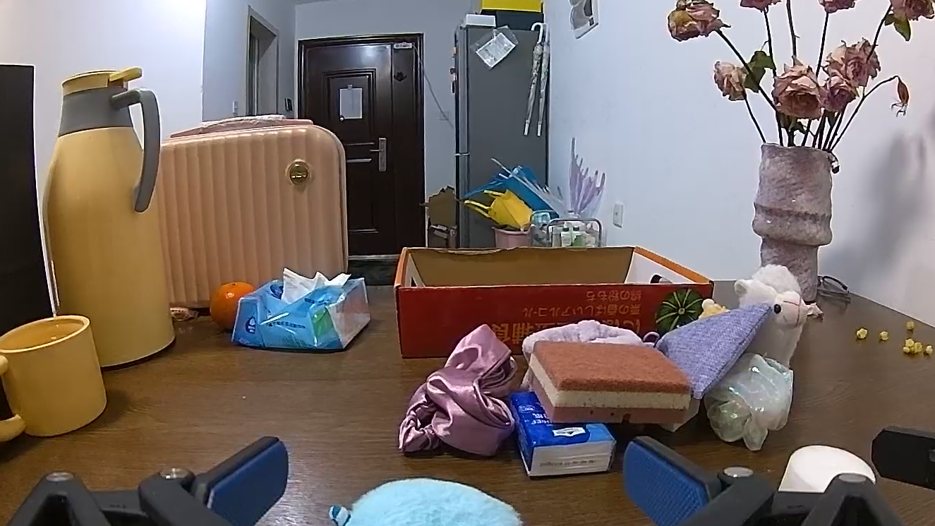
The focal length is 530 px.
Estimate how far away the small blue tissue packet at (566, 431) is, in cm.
33.6
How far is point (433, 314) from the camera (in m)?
0.498
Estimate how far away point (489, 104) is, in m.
3.055
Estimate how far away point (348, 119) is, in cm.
464.5
